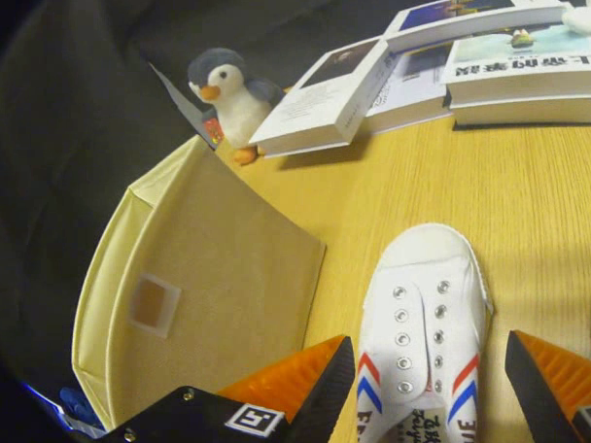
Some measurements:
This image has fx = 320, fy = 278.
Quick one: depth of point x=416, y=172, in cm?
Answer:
roughly 29.4cm
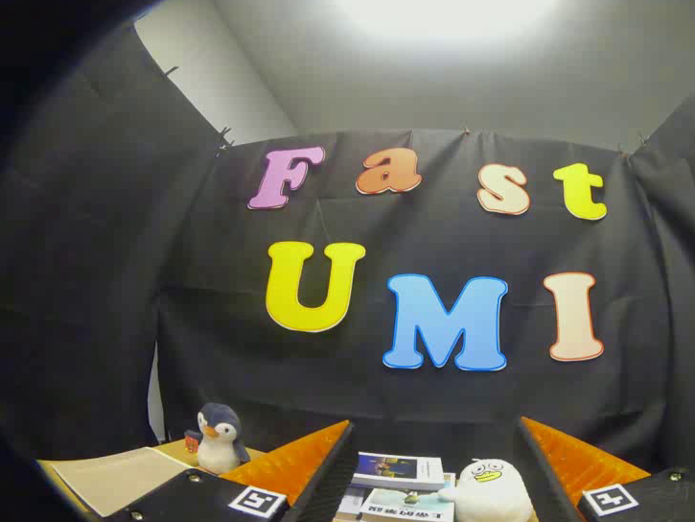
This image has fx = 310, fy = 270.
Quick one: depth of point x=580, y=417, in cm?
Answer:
roughly 57.5cm
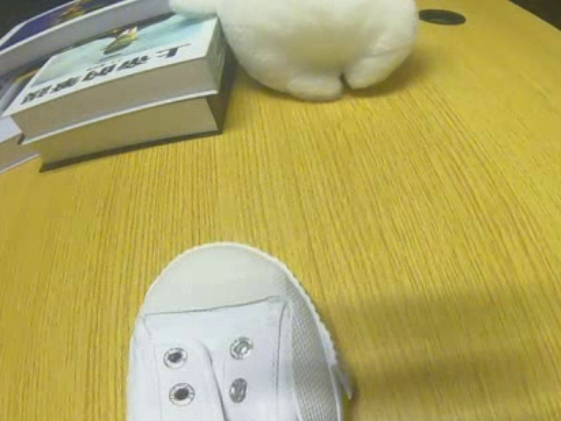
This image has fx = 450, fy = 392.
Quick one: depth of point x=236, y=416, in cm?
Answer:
roughly 12.9cm
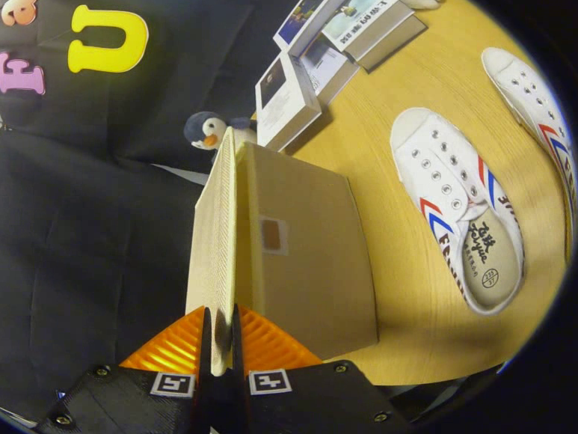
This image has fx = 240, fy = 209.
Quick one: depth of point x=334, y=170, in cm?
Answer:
roughly 39.4cm
